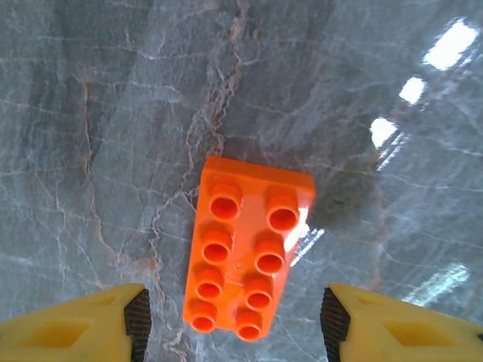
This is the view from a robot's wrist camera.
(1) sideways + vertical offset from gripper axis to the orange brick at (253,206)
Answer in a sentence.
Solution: Shift 0.005 meters to the right and 0.024 meters up.
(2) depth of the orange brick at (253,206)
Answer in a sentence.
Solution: It's roughly 0.092 meters from the lens.
